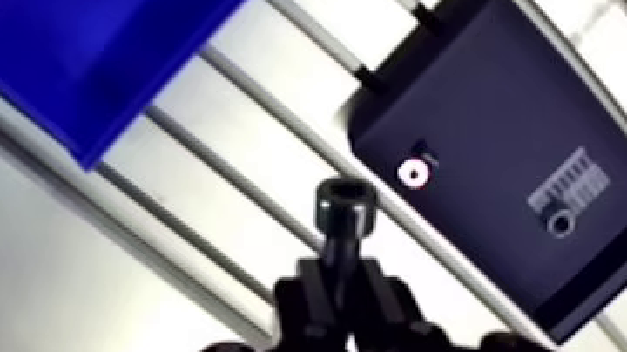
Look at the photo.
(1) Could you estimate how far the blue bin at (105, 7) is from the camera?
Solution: 362 millimeters
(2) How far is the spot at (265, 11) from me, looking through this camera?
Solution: 372 millimeters
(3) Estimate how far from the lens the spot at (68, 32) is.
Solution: 367 millimeters
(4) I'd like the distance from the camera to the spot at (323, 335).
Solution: 135 millimeters
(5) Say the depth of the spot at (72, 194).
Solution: 406 millimeters
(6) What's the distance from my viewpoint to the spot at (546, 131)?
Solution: 398 millimeters
